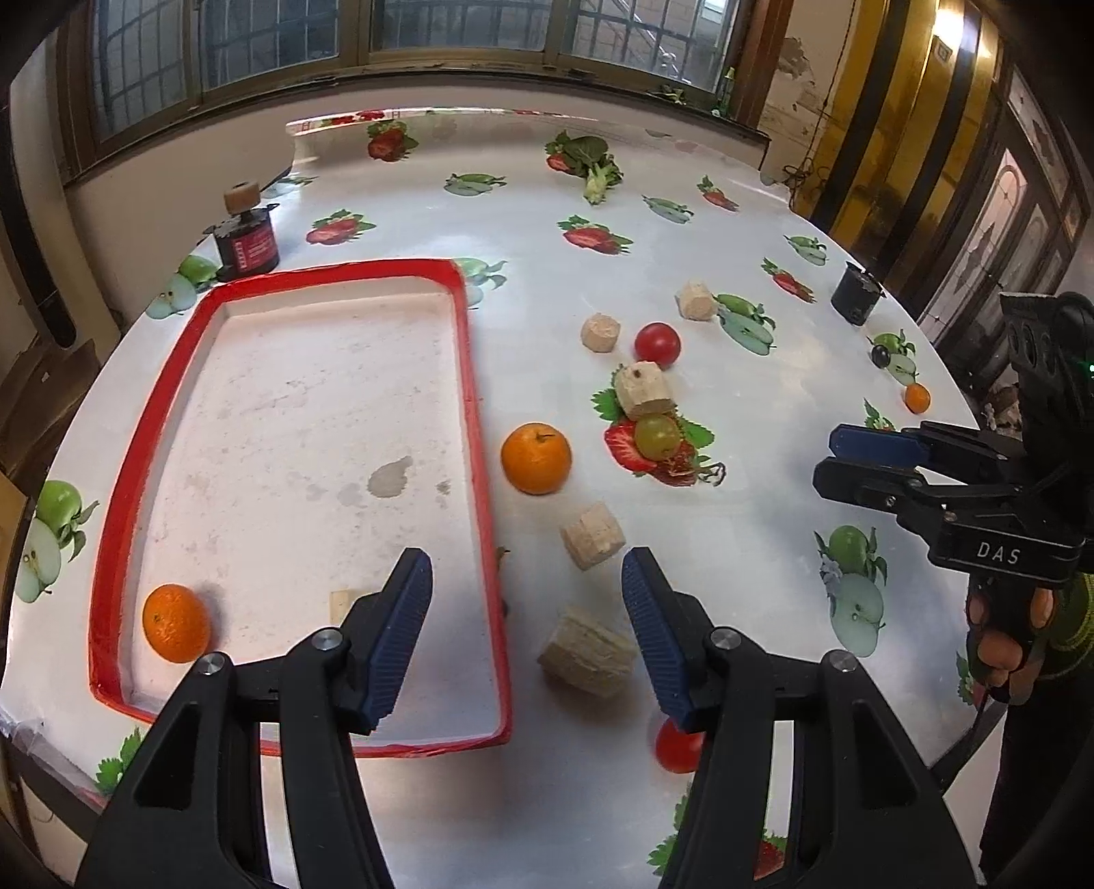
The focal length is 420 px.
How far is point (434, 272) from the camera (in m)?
0.291
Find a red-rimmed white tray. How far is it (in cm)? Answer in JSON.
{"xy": [305, 440], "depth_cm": 21.6}
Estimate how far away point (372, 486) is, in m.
0.206
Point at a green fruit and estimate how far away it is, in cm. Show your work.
Position in the image: (658, 436)
Edge pixels: (650, 415), (665, 459)
Size in the image = sqrt((665 - 650)^2 + (459 - 415)^2) = 46 px
Actual size: about 2.6 cm
Depth = focal length * actual size / size in the image = 420 * 2.6 / 46 = 23.7 cm
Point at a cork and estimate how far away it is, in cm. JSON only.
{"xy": [245, 195], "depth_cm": 24.9}
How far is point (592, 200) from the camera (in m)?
0.459
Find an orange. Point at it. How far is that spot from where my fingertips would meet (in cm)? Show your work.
Where the fingertips would meet: pixel (524, 558), depth: about 13.1 cm
Orange: pixel (537, 458), depth: about 19.9 cm
Forward = object depth - fingertip depth = 19.9 - 13.1 = 6.8 cm
Right of the fingertips: about 0.6 cm
Down from the fingertips: about -3.0 cm
Distance = sqrt(forward^2 + right^2 + down^2) = sqrt(6.8^2 + 0.6^2 + (-3.0)^2) = 7.5 cm
